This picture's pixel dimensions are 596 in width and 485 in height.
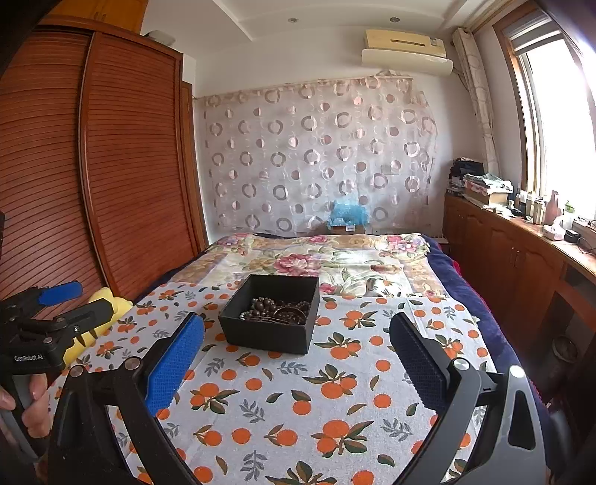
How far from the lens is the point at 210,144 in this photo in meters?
2.07

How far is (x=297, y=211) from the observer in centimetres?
219.6

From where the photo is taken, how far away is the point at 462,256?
1566 mm

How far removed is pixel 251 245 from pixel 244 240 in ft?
0.24

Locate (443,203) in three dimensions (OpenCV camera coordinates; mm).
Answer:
(1421, -466, 1872)

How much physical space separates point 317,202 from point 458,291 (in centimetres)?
156.2

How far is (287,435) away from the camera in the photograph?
18.6 cm

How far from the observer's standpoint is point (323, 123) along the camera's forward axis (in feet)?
6.06

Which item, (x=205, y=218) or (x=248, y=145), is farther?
(x=205, y=218)

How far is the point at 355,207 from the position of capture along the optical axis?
6.781 ft

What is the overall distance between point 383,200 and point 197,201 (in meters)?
1.85

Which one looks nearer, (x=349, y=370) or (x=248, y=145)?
(x=349, y=370)

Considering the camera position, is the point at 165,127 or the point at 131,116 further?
the point at 165,127

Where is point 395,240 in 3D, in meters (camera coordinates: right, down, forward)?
(0.634, -0.073, 1.378)

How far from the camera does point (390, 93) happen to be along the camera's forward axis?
5.244 feet

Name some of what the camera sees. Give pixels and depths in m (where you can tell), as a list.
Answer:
- bed [335, 257]: 1.268 m
- louvred wooden wardrobe [123, 167]: 0.797 m
- wall air conditioner [405, 46]
- orange-print cloth [298, 391]: 0.242 m
- circle-patterned curtain [316, 156]: 1.980 m

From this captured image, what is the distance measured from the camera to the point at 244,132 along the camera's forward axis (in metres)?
1.98

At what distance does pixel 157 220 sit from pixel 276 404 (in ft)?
3.86
